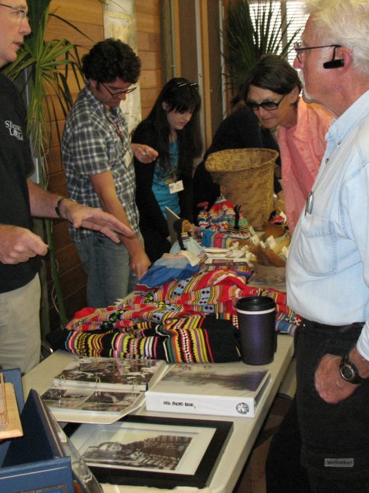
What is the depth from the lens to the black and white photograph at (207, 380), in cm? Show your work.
Edges: (160, 378), (267, 378)
Physical size parallel to the image plane ~ 25.3 cm
Size in the image = 267 - 160 = 107 px
Focal length ~ 730 px
Depth = focal length * physical size / size in the image = 730 * 25.3 / 107 = 172.6 cm
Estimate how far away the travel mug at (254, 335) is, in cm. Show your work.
Edges: (255, 295), (257, 365)
Physical size parallel to the image plane ~ 17.5 cm
Size in the image = sqrt((257 - 255)**2 + (365 - 295)**2) = 70 px
Depth = focal length * physical size / size in the image = 730 * 17.5 / 70 = 182.5 cm
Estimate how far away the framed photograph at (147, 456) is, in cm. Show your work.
Edges: (63, 430), (225, 441)
Physical size parallel to the image plane ~ 31.9 cm
Size in the image = sqrt((225 - 63)**2 + (441 - 430)**2) = 162 px
Depth = focal length * physical size / size in the image = 730 * 31.9 / 162 = 143.7 cm
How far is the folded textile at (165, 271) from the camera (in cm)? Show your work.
Edges: (138, 280), (200, 262)
Physical size parallel to the image plane ~ 21.1 cm
Size in the image = sqrt((200 - 138)**2 + (280 - 262)**2) = 65 px
Depth = focal length * physical size / size in the image = 730 * 21.1 / 65 = 237.0 cm
